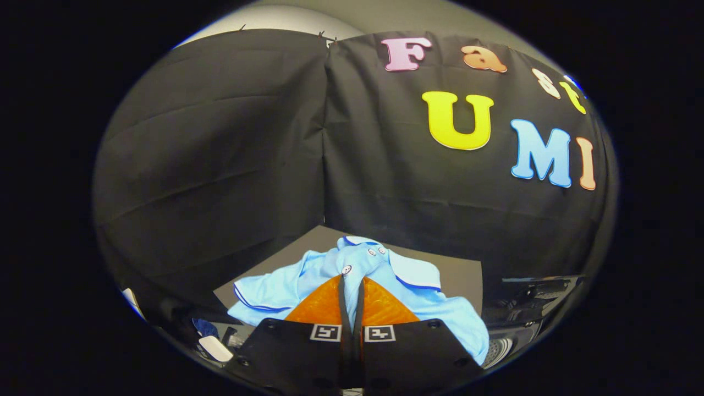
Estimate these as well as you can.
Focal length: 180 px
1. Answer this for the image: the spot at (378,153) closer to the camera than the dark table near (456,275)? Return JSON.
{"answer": false}
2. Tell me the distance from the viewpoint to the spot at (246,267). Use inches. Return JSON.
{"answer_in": 27.8}
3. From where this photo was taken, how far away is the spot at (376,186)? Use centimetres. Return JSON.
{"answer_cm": 83.9}
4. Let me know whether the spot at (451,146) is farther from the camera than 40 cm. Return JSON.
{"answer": true}
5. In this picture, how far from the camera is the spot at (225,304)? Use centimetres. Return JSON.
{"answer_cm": 18.5}
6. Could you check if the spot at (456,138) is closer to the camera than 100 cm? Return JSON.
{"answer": true}
